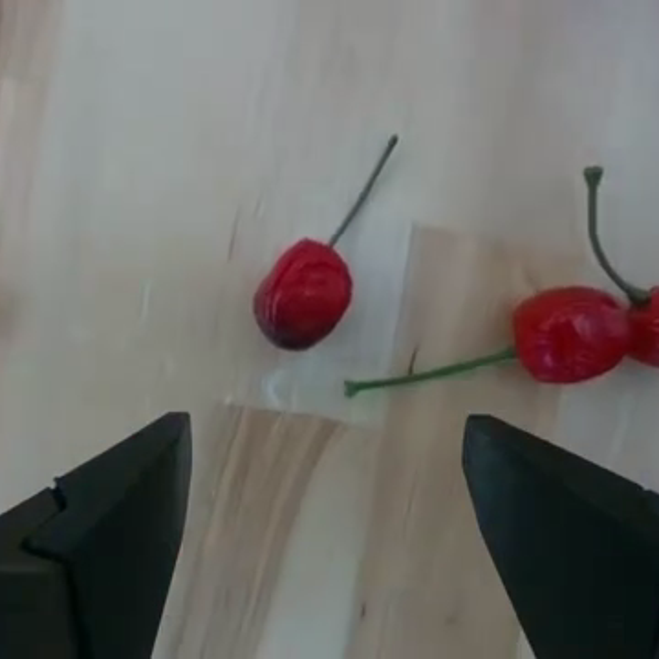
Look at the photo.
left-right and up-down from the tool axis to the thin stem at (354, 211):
right by 0.3 inches, up by 1.4 inches
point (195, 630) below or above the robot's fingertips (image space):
below
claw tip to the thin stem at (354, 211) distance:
2.3 inches
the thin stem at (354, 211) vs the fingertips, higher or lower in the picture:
higher
